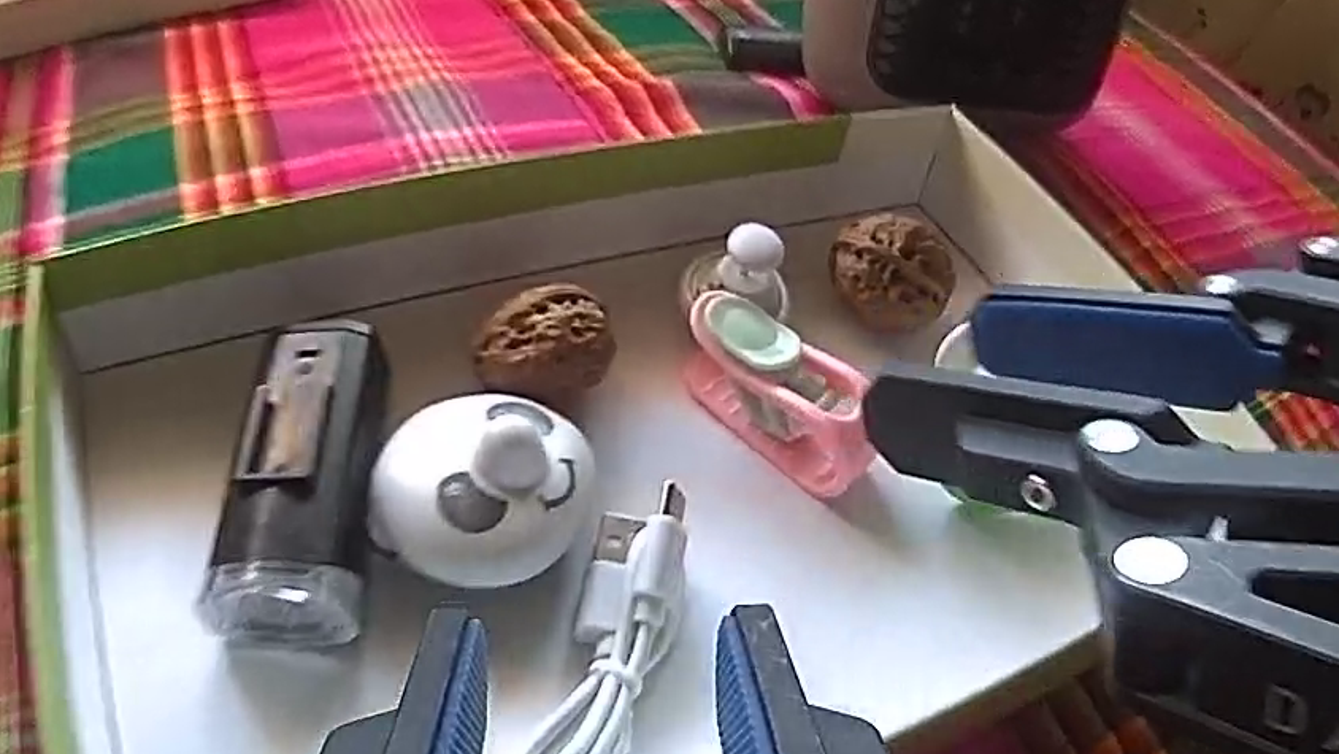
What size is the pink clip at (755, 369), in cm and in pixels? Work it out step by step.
Real size ≈ 4.9 cm
Edge pixels: (690, 317), (872, 463)
Size in the image = √((872 − 690)² + (463 − 317)²) = 233 px
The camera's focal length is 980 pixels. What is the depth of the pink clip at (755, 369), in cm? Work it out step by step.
Distance = focal length × real size ÷ size in the image = 980 × 4.9 ÷ 233 = 20.6 cm
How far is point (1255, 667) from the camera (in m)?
0.076
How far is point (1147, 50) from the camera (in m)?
0.420
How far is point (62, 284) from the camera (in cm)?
18.7
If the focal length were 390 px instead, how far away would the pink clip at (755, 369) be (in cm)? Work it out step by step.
Distance = focal length × real size ÷ size in the image = 390 × 4.9 ÷ 233 = 8.2 cm
